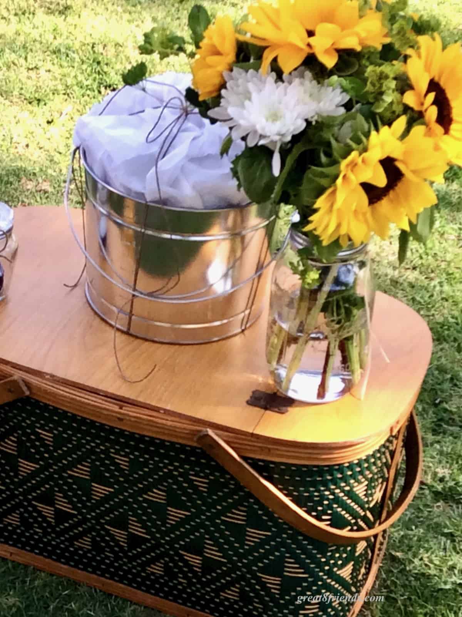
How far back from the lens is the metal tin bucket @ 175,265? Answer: 1.13 m
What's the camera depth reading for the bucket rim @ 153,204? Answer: 1.08 m
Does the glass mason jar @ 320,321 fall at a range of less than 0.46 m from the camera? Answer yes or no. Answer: no
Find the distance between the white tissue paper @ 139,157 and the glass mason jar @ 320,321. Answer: 0.24 m
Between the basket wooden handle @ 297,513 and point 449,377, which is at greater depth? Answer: point 449,377
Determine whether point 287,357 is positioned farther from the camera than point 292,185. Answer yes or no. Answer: yes
